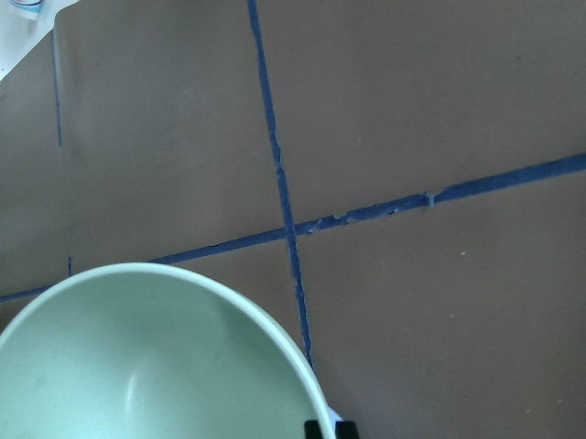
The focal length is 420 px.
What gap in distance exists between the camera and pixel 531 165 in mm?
264

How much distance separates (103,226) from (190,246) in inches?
7.06

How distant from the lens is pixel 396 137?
0.32 metres

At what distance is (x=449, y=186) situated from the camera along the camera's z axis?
294 millimetres

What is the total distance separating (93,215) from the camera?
22.73 inches

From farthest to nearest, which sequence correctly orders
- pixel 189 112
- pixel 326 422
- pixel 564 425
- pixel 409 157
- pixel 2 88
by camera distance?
pixel 2 88, pixel 189 112, pixel 409 157, pixel 564 425, pixel 326 422

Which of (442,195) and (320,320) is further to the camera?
(320,320)

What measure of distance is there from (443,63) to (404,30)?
0.04 meters

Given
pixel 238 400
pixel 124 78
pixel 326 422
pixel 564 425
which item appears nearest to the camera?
pixel 326 422

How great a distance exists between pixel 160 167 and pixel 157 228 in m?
0.07

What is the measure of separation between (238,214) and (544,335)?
270mm

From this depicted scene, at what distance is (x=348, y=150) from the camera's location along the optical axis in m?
0.34

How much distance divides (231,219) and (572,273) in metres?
0.29

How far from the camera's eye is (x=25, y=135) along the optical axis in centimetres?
72.2

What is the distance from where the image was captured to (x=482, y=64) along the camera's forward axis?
11.13 inches

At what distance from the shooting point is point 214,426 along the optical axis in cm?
19.0

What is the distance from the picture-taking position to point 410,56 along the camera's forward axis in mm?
313

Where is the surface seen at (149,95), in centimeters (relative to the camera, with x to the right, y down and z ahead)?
(-17.3, -14.7, 50.7)

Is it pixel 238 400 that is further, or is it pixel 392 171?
pixel 392 171

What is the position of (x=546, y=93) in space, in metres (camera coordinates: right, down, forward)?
(0.155, -0.077, 0.260)

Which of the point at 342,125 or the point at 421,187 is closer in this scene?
the point at 421,187

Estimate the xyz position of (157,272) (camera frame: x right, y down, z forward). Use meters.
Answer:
(-0.058, 0.023, 0.179)

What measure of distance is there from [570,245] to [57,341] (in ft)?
0.91
